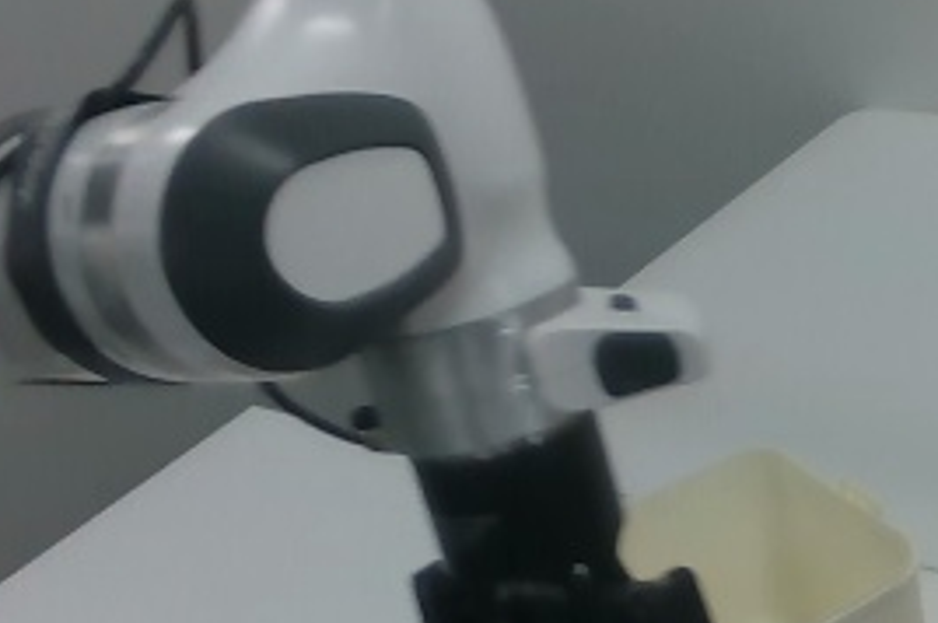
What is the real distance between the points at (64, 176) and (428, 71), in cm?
12.7
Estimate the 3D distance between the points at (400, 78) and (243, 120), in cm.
6.6
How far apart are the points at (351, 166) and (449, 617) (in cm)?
24.4
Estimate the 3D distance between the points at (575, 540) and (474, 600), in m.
0.077
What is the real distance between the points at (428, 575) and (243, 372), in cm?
18.7
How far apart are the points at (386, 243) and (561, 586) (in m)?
0.170
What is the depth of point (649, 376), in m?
0.787
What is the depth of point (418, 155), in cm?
71.6
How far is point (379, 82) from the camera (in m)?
0.724
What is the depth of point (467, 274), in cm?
75.9
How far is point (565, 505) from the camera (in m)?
0.799
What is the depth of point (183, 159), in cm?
67.4
